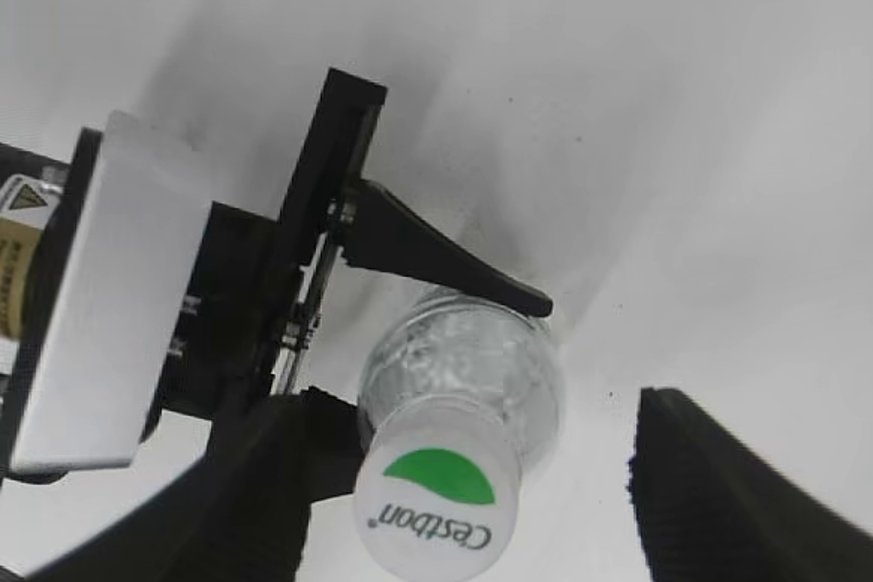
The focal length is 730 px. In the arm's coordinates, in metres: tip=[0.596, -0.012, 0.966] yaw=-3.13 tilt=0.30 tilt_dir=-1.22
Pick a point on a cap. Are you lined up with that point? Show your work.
Cap: pixel (437, 494)
Going straight down, the gripper lands at: (484, 409)
Gap right in the image ≈ -0.007 m
Gap up in the image ≈ -0.013 m
Image right, in the arm's axes = (cos(yaw), sin(yaw)) = (cos(-3.13), sin(-3.13)) = (-1.000, -0.012)
Image up, in the arm's axes = (-sin(yaw), cos(yaw)) = (0.012, -1.000)
Move = gap right * image right + gap up * image up = -0.007 * (-1.000, -0.012) + (-0.013) * (0.012, -1.000) = (0.007, 0.013) m
Target = tip + move = (0.596, -0.012) + (0.007, 0.013) = (0.603, 0.001) m
Length of the move = sqrt(0.007^2 + 0.013^2) = 0.015 m
Lined up (within 0.02 m)? 0.015 < 0.02, so yes
